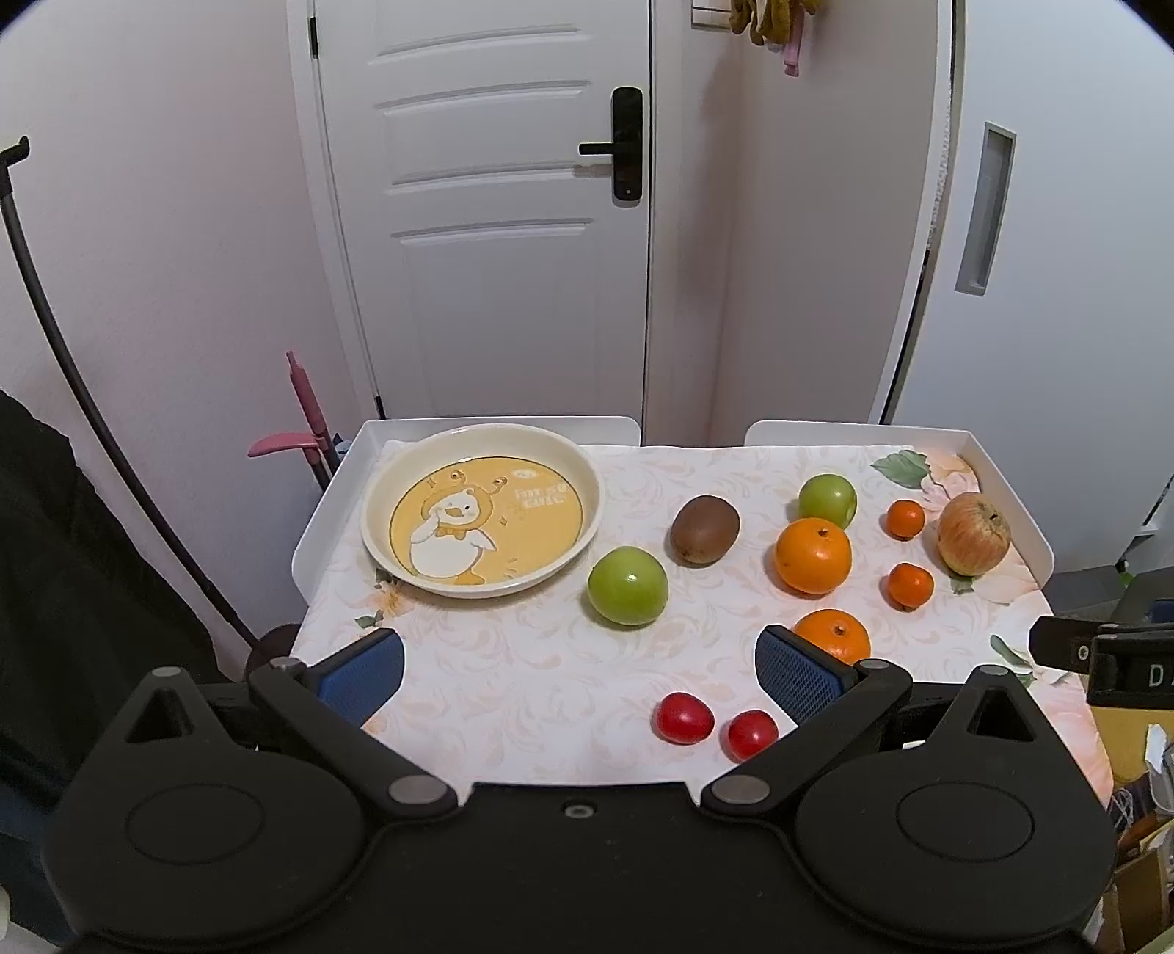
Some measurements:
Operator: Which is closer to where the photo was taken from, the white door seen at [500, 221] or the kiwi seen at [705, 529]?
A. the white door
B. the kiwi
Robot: B
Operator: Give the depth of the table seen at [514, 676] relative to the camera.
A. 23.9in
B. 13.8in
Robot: B
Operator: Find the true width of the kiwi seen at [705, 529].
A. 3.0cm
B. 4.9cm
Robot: B
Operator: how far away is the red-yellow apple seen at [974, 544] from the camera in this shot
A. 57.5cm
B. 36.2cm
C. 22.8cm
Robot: B
